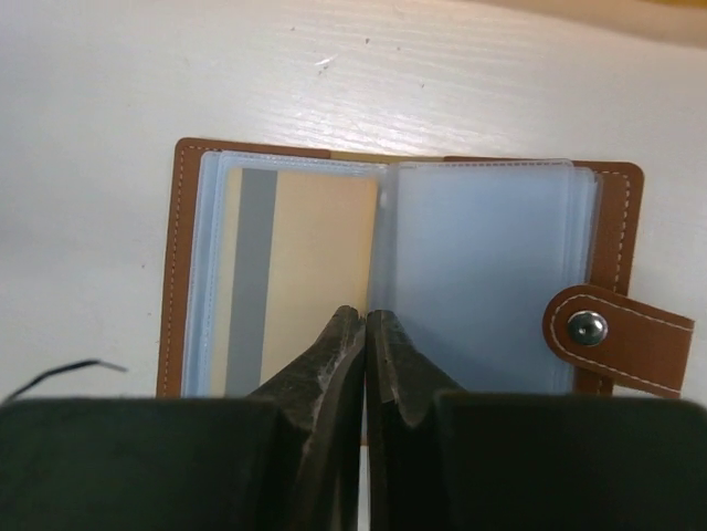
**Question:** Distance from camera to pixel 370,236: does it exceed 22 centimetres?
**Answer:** Nope.

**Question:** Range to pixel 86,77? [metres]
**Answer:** 0.19 metres.

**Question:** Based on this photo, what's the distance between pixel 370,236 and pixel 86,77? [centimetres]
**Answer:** 13 centimetres.

